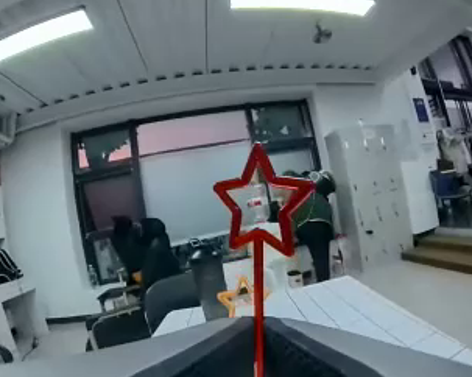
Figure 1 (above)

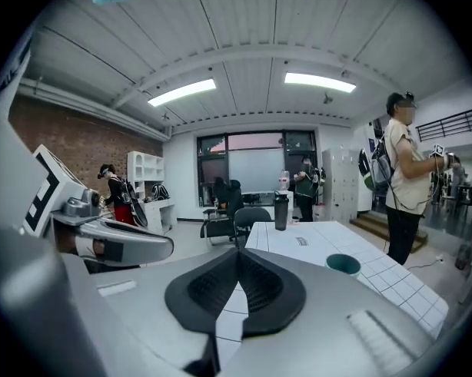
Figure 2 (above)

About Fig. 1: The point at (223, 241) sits 312 centimetres from the camera.
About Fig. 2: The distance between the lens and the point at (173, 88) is 132 centimetres.
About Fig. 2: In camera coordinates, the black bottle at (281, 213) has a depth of 63 centimetres.
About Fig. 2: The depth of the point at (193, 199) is 319 centimetres.
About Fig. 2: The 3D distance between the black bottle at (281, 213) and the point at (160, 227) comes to 276 centimetres.
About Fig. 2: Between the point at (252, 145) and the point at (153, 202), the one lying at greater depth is the point at (252, 145).
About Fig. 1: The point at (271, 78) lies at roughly 302 centimetres from the camera.
